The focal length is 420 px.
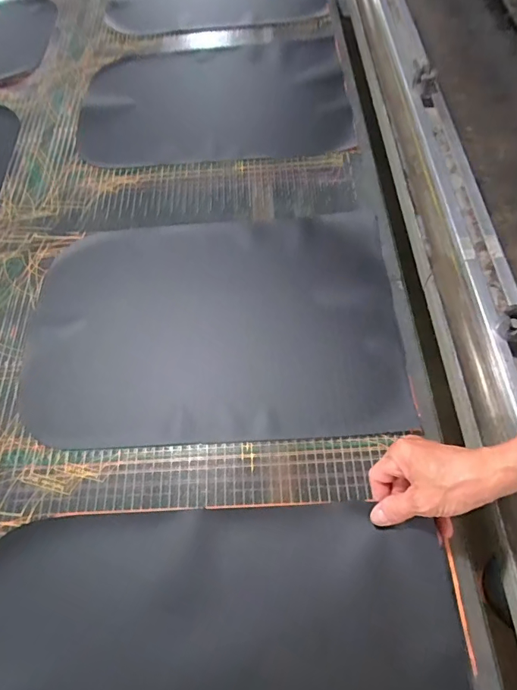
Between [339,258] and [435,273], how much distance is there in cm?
12.8

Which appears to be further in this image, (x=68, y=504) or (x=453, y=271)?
(x=453, y=271)

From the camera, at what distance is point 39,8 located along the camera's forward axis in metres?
1.019

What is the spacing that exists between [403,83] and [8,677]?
0.977 m

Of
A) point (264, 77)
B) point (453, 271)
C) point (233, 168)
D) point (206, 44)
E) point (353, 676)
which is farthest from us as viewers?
point (206, 44)

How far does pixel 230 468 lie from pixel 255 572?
123mm

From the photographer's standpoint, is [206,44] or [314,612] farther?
[206,44]

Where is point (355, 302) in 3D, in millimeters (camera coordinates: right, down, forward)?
(126, -56, 551)

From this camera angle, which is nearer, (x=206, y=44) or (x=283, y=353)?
(x=283, y=353)

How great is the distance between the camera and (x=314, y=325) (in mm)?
550

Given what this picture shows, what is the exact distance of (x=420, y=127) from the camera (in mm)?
681

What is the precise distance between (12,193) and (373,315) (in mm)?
605

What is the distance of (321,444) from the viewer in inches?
18.52

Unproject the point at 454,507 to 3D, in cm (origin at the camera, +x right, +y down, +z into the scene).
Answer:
(17.3, 14.3, 37.2)

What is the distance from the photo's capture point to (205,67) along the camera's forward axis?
2.599ft

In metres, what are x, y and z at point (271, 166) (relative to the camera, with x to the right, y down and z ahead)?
(0.020, -0.288, 0.680)

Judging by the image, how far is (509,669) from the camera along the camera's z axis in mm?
678

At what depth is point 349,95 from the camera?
77.9 centimetres

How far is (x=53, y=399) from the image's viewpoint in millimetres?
509

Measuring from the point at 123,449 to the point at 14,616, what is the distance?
0.187m

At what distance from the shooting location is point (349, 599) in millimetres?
461

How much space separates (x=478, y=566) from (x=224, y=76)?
995 millimetres

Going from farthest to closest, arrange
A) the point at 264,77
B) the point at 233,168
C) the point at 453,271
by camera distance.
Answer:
the point at 264,77 > the point at 233,168 > the point at 453,271
